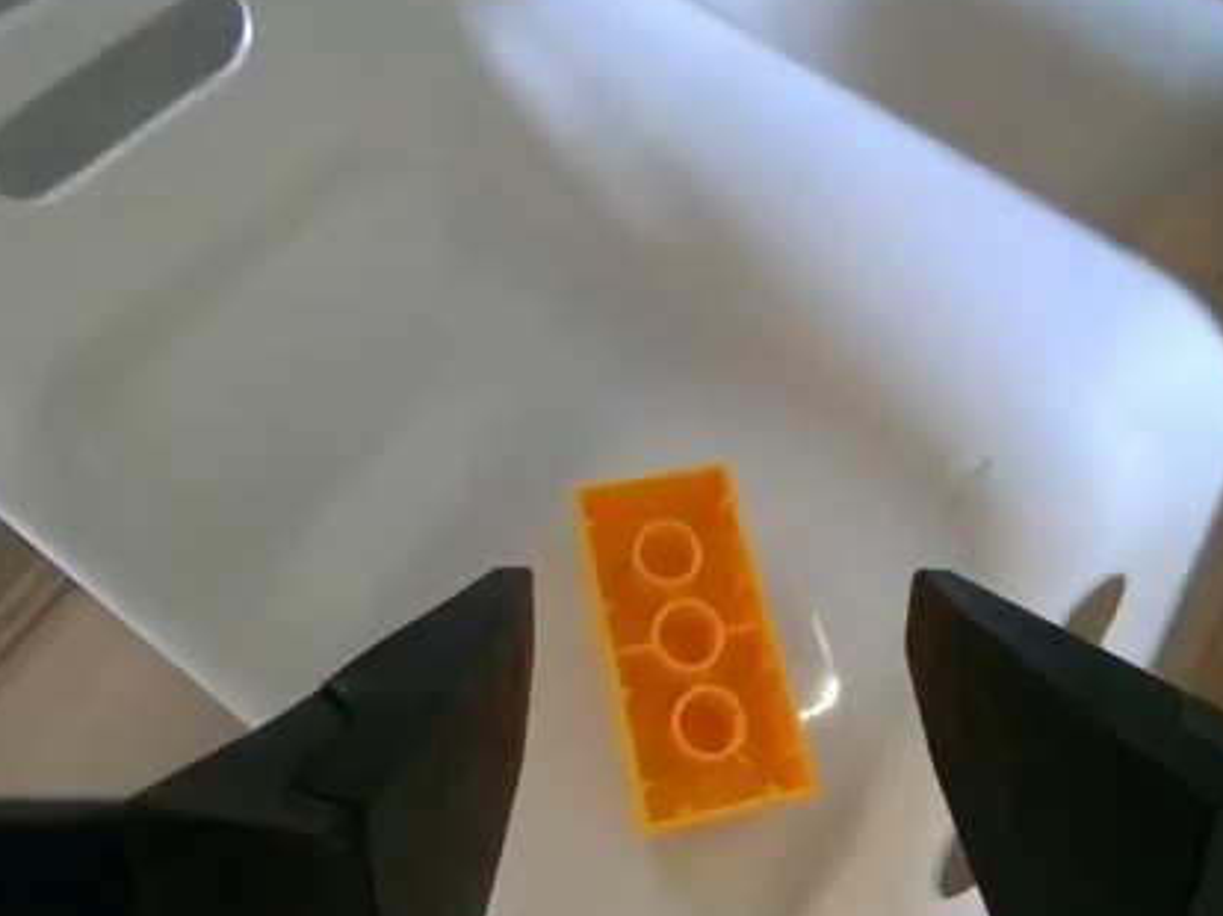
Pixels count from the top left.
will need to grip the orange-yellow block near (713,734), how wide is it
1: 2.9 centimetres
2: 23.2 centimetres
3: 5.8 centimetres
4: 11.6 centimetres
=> 1
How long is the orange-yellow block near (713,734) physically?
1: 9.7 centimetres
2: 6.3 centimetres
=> 2
